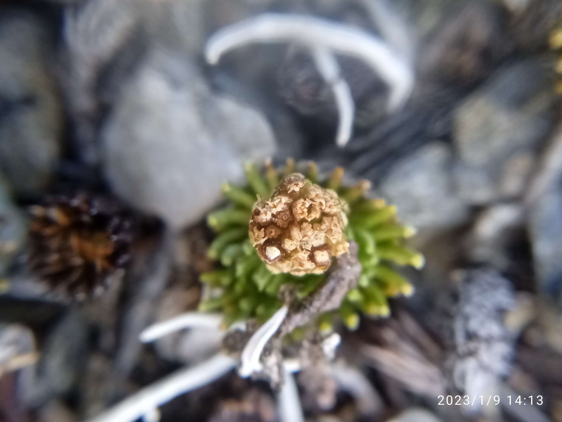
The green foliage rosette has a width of 1.7 cm.
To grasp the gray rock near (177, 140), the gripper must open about 1.4 cm.
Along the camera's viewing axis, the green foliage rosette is 3.7 cm out.
